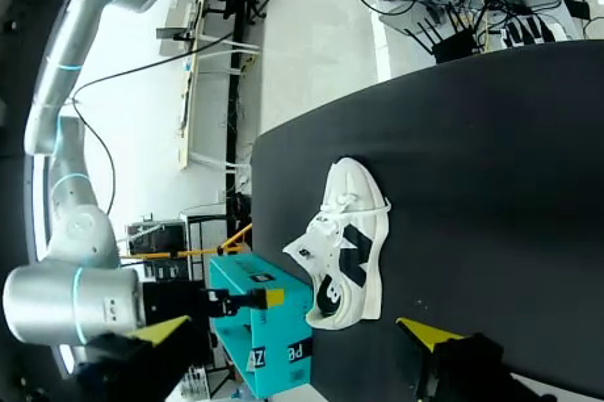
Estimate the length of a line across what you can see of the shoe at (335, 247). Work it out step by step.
Real size ~ 28.1 cm
Opposite edges: (328, 329), (343, 158)
Apparent size = sqrt((343 - 328)**2 + (329 - 158)**2) = 172 px
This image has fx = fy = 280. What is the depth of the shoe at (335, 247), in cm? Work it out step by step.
Distance from the camera = focal length * real size / apparent size = 280 * 28.1 / 172 = 45.7 cm
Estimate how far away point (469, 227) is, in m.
0.300
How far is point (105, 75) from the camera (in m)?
2.423
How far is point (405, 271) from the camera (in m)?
0.401
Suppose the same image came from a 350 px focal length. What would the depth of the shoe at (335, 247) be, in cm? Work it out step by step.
Distance from the camera = focal length * real size / apparent size = 350 * 28.1 / 172 = 57.2 cm
